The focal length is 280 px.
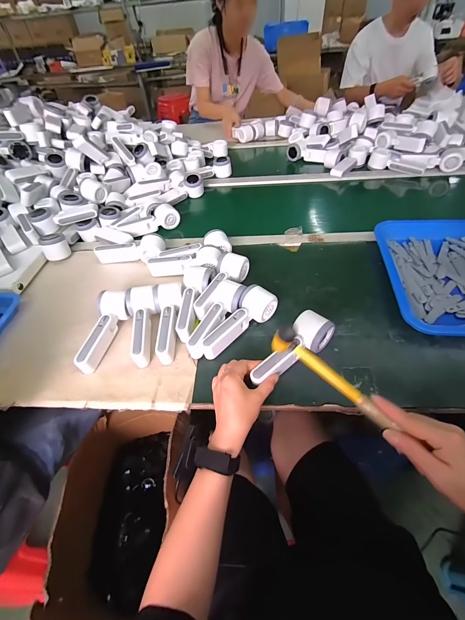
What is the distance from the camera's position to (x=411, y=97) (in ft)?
5.294

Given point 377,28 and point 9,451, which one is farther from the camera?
point 377,28

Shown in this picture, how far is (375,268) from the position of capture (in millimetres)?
588

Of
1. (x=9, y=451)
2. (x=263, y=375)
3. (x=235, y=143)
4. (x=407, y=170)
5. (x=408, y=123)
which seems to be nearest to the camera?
(x=263, y=375)

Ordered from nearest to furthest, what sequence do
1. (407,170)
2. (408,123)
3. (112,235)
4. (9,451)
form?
(9,451)
(112,235)
(407,170)
(408,123)

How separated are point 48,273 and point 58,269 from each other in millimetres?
24

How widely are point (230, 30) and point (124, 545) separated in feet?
6.609

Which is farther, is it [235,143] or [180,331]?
[235,143]

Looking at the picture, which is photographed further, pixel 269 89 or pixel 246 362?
pixel 269 89

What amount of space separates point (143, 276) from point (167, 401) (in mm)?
319

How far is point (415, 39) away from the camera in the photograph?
1.379 metres

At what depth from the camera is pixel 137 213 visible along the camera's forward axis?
2.569 ft

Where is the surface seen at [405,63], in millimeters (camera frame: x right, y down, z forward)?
(908, -1294, 1448)

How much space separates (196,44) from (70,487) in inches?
70.94

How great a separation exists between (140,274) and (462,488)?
634mm

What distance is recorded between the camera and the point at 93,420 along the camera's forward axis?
0.703 m

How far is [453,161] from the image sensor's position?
842mm

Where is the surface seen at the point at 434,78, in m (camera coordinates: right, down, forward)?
(0.919, -1.052, 1.255)

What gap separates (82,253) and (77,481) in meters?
0.567

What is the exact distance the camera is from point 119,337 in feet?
1.726

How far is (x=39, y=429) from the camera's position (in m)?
0.584

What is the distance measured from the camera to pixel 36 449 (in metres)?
0.568

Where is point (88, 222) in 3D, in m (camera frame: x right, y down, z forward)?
(-0.386, -0.234, 0.740)
